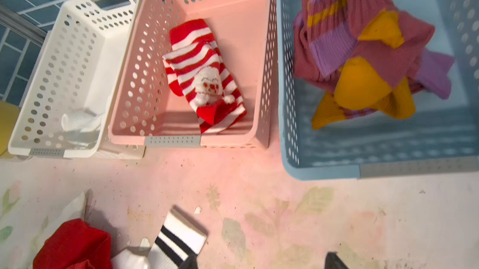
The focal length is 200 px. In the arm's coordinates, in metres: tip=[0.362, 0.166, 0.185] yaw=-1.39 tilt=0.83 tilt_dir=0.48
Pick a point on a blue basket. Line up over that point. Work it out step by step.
Blue basket: pixel (475, 131)
Going straight down, the gripper lands at: (298, 235)
Gap right in the picture ≈ 0.202 m
Gap up in the picture ≈ 0.107 m
Picture right, in the arm's axes = (cos(yaw), sin(yaw)) = (cos(-1.39), sin(-1.39)) = (0.180, -0.984)
Picture up, in the arm's axes = (-sin(yaw), cos(yaw)) = (0.984, 0.180)
Move = gap right * picture right + gap up * picture up = 0.202 * (0.180, -0.984) + 0.107 * (0.984, 0.180) = (0.142, -0.180) m
Target = tip + move = (0.362, 0.166) + (0.142, -0.180) = (0.504, -0.014) m
Distance to move = sqrt(0.142^2 + (-0.180)^2) = 0.229 m
Lined up before the move (within 0.02 m)? 0.229 >= 0.02, so no
